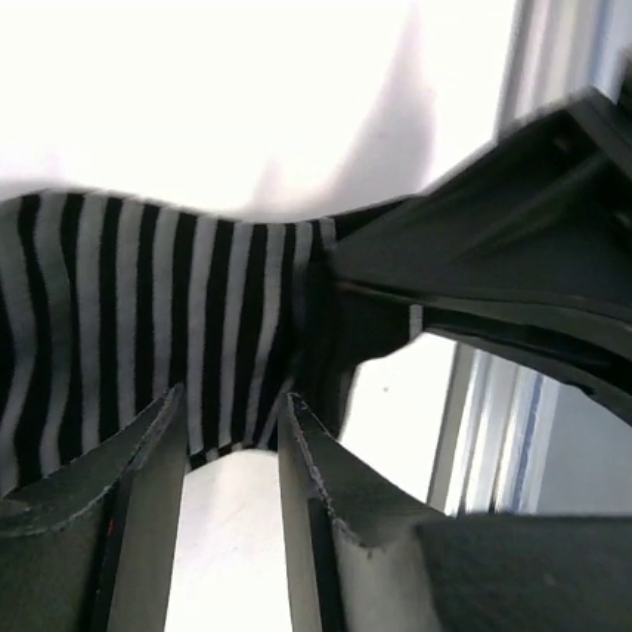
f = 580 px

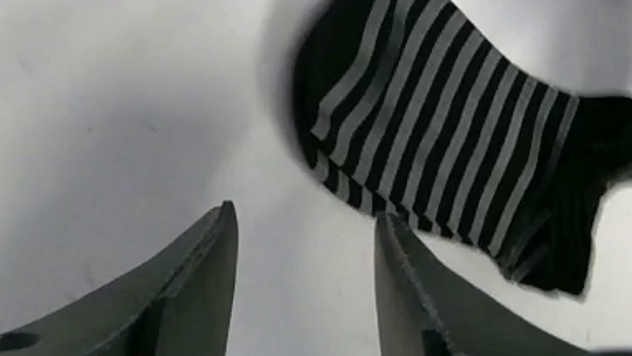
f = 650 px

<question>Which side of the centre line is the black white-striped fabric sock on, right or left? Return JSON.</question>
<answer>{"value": "right"}</answer>
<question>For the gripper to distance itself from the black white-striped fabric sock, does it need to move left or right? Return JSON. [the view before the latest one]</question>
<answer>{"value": "right"}</answer>
